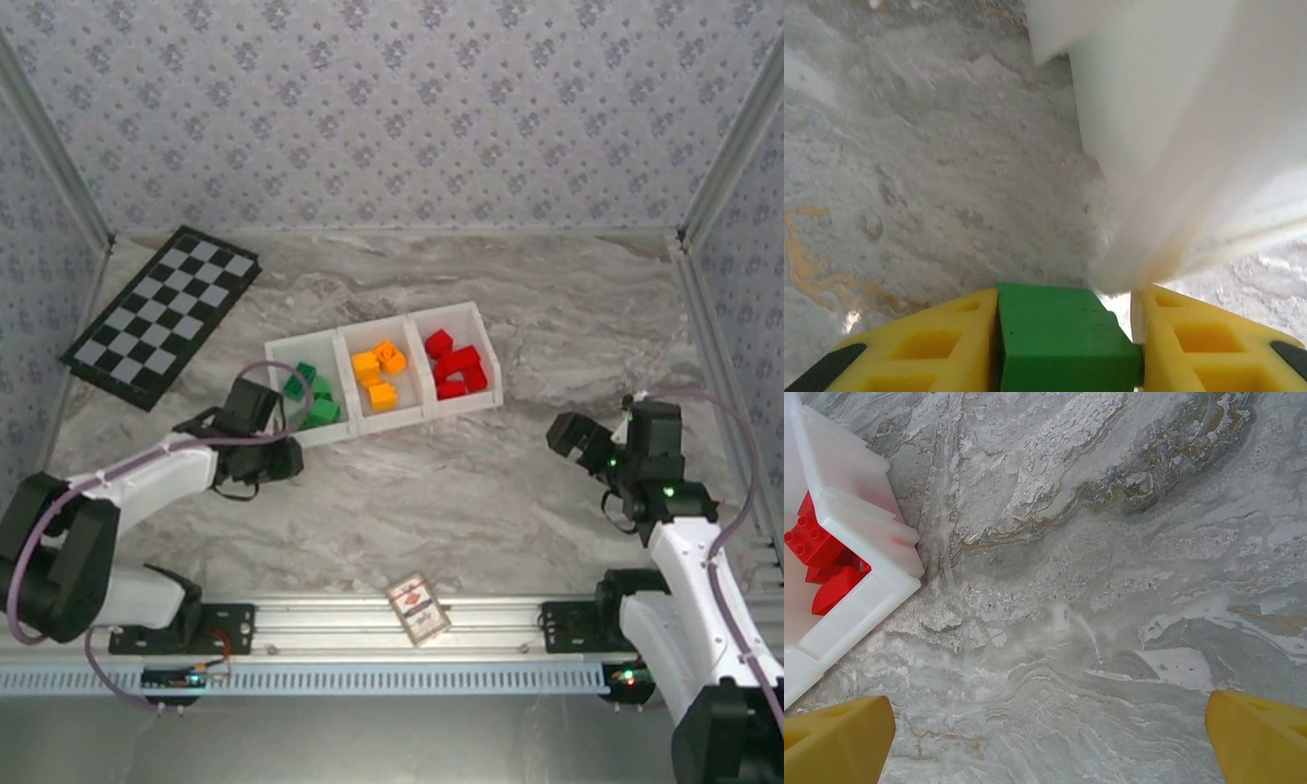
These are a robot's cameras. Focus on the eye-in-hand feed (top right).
Q1. Find the distance between the green brick @ (1063, 342) and the camera. Give it in inches. Answer in a sentence.
A1. As far as I can tell, the green brick @ (1063, 342) is 2.9 inches from the camera.

